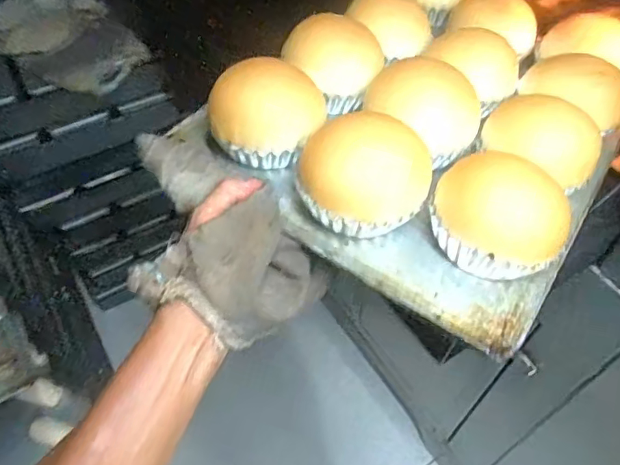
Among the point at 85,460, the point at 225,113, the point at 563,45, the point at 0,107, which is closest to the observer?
the point at 85,460

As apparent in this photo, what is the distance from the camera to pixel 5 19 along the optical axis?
38.55 inches

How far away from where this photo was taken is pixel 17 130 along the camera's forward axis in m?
0.97

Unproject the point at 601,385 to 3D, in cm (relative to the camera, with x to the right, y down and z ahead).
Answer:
(52.5, 27.6, 93.2)

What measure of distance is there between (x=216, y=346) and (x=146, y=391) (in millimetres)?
56

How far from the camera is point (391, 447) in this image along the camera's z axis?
1.31 m

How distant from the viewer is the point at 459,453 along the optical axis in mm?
1198

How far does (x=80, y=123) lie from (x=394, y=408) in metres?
1.01

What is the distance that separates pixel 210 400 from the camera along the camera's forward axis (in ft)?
4.02

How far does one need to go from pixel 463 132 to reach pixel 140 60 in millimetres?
819

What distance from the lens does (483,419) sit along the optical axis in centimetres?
116.9

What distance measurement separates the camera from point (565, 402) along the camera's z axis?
3.292ft

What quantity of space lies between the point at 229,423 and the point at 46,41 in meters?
0.92

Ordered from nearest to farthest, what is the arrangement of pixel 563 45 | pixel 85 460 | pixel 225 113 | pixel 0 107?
pixel 85 460 < pixel 225 113 < pixel 563 45 < pixel 0 107

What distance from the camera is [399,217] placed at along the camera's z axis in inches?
14.55

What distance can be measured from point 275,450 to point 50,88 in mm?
948

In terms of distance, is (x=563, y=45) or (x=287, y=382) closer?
(x=563, y=45)

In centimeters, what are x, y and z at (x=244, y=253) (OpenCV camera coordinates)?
(-4.7, 1.5, 36.4)

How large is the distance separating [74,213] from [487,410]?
1044 millimetres

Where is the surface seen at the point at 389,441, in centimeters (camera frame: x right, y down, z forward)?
(20.3, 53.1, 131.2)

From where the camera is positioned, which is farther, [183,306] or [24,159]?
[24,159]

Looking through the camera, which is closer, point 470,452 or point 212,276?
point 212,276

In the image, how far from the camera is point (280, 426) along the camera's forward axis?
1274 mm
